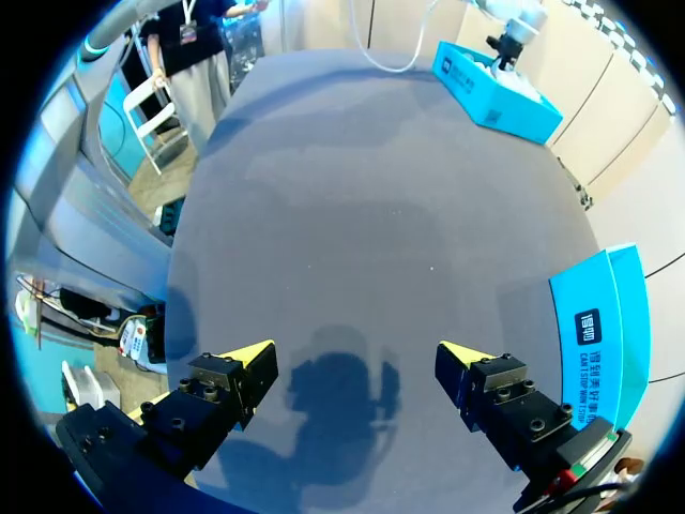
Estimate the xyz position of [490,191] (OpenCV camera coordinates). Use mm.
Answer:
(249, -136, 355)

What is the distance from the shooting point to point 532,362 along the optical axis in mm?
251

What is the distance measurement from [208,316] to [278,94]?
540 mm

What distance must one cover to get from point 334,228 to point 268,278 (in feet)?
0.368

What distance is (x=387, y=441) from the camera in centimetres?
21.3

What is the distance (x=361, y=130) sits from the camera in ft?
1.261

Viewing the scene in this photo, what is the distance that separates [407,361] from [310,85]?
2.158 ft

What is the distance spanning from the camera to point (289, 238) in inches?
11.70

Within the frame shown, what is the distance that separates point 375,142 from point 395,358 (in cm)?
35.7

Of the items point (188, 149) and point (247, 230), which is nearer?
point (247, 230)

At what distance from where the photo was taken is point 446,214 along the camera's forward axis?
32.6cm

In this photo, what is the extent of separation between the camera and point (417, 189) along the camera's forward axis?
33.9 cm

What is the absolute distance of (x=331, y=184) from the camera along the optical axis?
33.2 centimetres

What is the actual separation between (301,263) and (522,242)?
37.1 cm

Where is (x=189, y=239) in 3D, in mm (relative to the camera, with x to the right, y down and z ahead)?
(-269, -39, 287)

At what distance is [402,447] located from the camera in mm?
211

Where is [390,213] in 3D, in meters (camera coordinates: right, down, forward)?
(0.047, -0.072, 0.320)

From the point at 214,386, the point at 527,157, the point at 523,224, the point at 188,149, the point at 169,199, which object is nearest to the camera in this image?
the point at 214,386

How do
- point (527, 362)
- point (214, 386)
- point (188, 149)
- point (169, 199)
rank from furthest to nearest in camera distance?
1. point (188, 149)
2. point (169, 199)
3. point (527, 362)
4. point (214, 386)

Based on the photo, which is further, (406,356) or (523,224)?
(523,224)

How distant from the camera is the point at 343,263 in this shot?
0.289 metres

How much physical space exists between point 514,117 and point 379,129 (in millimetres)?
385

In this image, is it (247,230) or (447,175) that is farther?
(447,175)
